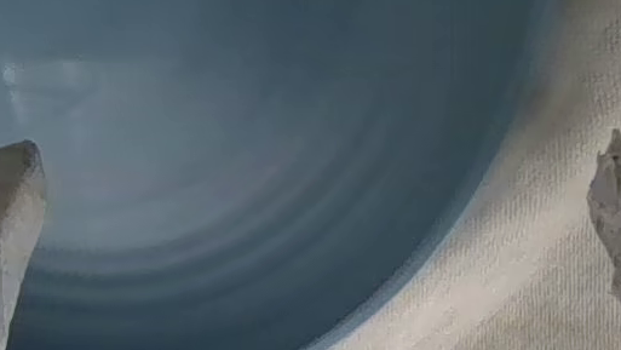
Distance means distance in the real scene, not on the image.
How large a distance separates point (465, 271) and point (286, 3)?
60 millimetres

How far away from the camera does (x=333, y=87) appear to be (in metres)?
0.144

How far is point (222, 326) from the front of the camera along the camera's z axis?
161 millimetres

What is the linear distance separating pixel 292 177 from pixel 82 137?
0.047m

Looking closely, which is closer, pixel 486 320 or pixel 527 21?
pixel 527 21

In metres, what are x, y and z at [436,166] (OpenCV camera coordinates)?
(0.021, -0.001, 0.137)

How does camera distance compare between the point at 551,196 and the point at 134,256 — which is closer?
the point at 551,196

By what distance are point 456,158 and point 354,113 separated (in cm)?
2.1

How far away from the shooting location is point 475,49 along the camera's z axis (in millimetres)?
128

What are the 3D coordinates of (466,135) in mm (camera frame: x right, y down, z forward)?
(26, -6, 132)

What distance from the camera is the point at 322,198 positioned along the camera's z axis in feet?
0.497

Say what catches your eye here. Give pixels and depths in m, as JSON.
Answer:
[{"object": "light-blue plate", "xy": [50, 16], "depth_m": 0.156}]

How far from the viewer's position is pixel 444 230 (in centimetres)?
13.8

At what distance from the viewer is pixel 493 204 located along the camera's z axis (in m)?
0.140

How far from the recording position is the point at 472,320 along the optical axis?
0.154 m

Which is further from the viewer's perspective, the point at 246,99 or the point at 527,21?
the point at 246,99

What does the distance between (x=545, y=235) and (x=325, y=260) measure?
0.041 metres

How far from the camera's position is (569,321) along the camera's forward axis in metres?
0.153
